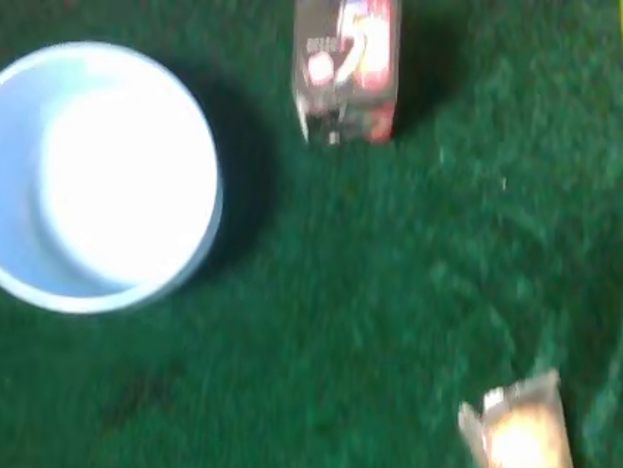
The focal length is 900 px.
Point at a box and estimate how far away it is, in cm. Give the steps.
Location: (346, 37)
Endpoints: (294, 72), (396, 72)
Apparent span = 396 - 294 = 102 px
Physical span: about 4.1 cm
Depth = focal length * physical span / apparent span = 900 * 4.1 / 102 = 36.2 cm
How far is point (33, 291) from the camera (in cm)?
39.3
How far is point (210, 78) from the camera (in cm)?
43.5
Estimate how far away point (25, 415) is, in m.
0.444
